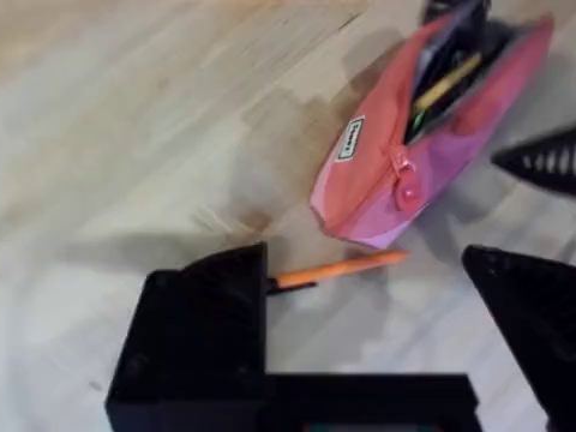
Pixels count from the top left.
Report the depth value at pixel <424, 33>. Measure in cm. approx. 32 cm
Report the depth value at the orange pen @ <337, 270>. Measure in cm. approx. 36 cm
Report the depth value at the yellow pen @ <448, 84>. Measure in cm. approx. 33 cm
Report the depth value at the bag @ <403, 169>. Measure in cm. approx. 28 cm
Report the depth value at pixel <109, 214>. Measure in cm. approx. 33 cm
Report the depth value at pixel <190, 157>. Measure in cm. approx. 35 cm
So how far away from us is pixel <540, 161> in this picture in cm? approx. 27 cm
